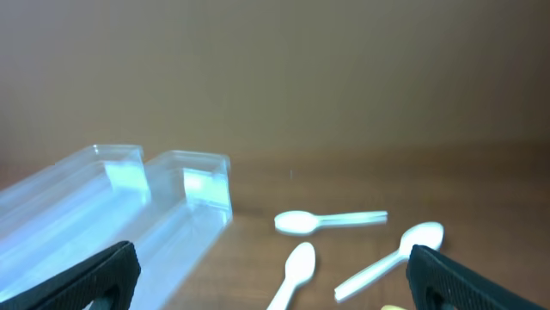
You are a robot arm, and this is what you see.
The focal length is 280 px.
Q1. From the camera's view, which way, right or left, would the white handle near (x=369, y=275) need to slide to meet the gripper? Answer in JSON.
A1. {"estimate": "left"}

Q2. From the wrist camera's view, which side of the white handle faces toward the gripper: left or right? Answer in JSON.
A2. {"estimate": "left"}

